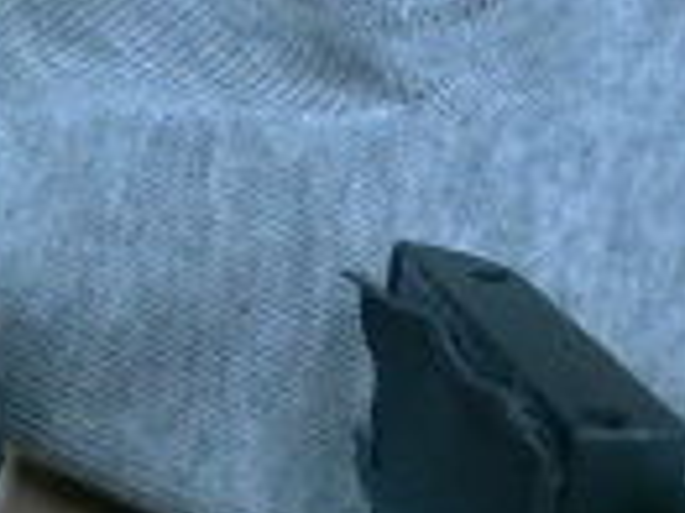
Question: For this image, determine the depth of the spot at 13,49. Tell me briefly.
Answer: About 12.5 centimeters.

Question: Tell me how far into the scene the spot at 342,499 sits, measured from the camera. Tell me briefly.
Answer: 10.2 centimeters or so.

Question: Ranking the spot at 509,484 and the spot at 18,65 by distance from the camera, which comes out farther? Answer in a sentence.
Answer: The spot at 18,65 is farther.

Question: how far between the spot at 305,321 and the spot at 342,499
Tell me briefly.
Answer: Around 1.7 centimeters, point to point.

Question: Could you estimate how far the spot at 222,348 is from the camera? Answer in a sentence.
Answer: It's 10.3 centimeters away.

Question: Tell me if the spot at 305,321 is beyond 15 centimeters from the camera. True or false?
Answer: false

